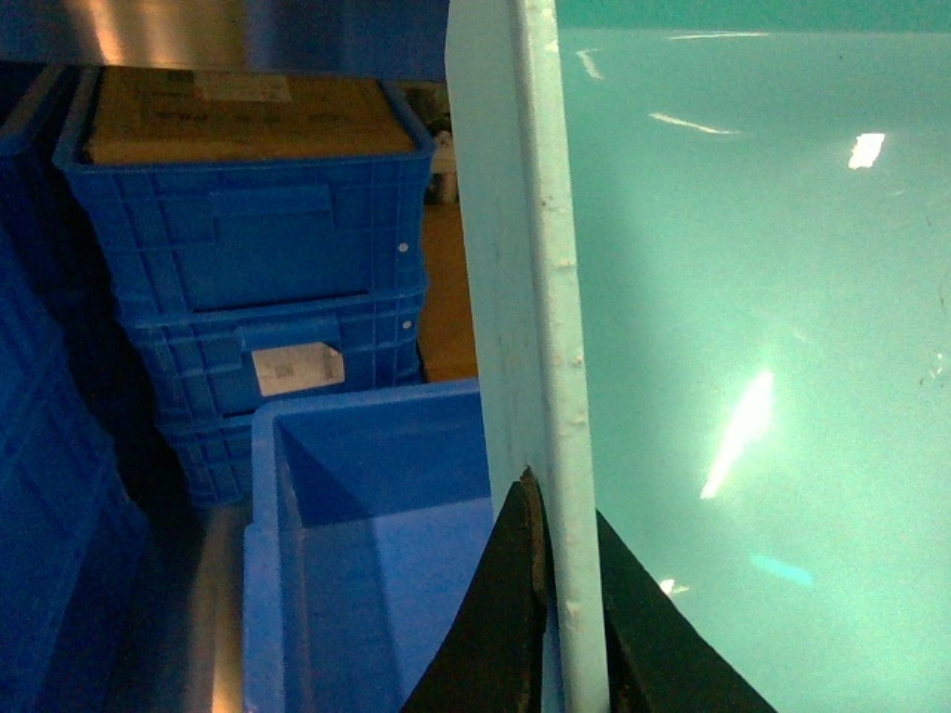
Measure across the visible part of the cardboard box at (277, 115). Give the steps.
Physical size ≈ 27.8 cm
Endpoints: (95, 115), (394, 115)
Size in the image = 394 - 95 = 299 px
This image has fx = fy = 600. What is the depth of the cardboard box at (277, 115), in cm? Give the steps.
Depth = focal length · physical size / size in the image = 600 · 27.8 / 299 = 55.8 cm
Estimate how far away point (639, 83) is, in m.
0.170
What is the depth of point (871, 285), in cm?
18.6
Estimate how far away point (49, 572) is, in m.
0.525
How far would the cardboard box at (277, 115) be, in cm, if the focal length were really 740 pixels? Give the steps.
Depth = focal length · physical size / size in the image = 740 · 27.8 / 299 = 68.8 cm
